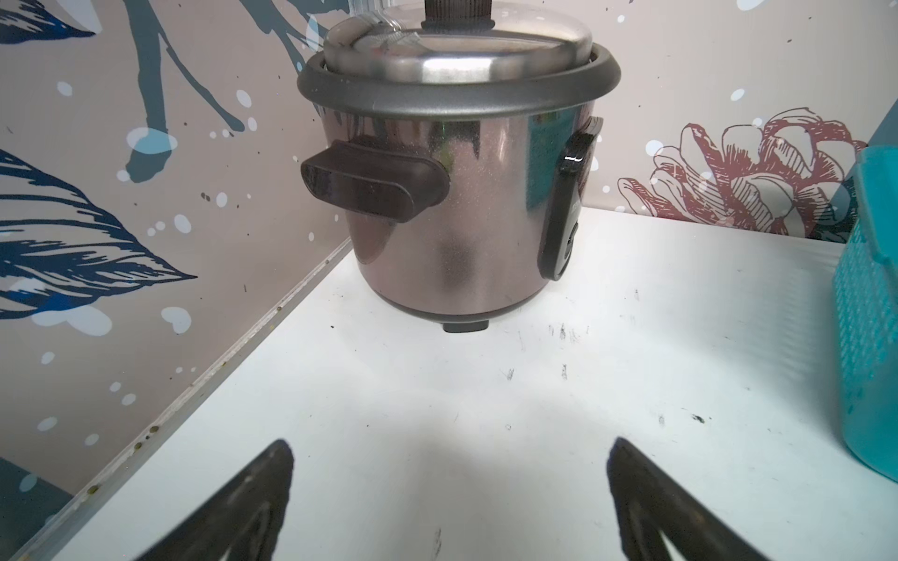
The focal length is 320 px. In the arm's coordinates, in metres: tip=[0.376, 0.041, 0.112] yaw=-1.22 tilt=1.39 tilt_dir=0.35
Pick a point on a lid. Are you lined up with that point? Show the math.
Lid: pixel (444, 41)
Going straight down, the gripper lands at: (450, 557)
Error right in the image ≈ 0.001 m
Error up in the image ≈ 0.145 m
Image right, in the arm's axes = (cos(yaw), sin(yaw)) = (cos(-1.22), sin(-1.22)) = (0.344, -0.939)
Image up, in the arm's axes = (-sin(yaw), cos(yaw)) = (0.939, 0.344)
Move = error right · image right + error up · image up = 0.001 · (0.344, -0.939) + 0.145 · (0.939, 0.344) = (0.136, 0.049) m
Goal = tip + move = (0.376, 0.041) + (0.136, 0.049) = (0.512, 0.090) m
Length of the move = √(0.136² + 0.049²) = 0.145 m
Lined up (within 0.02 m)? 0.145 ≥ 0.02, so no
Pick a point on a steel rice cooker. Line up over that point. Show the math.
Steel rice cooker: pixel (453, 92)
Going straight down, the gripper lands at: (450, 557)
Error right in the image ≈ 0.004 m
Error up in the image ≈ 0.111 m
Image right, in the arm's axes = (cos(yaw), sin(yaw)) = (cos(-1.22), sin(-1.22)) = (0.344, -0.939)
Image up, in the arm's axes = (-sin(yaw), cos(yaw)) = (0.939, 0.344)
Move = error right · image right + error up · image up = 0.004 · (0.344, -0.939) + 0.111 · (0.939, 0.344) = (0.106, 0.034) m
Goal = tip + move = (0.376, 0.041) + (0.106, 0.034) = (0.482, 0.075) m
Length of the move = √(0.106² + 0.034²) = 0.111 m
Lined up before the move (within 0.02 m)? 0.111 ≥ 0.02, so no
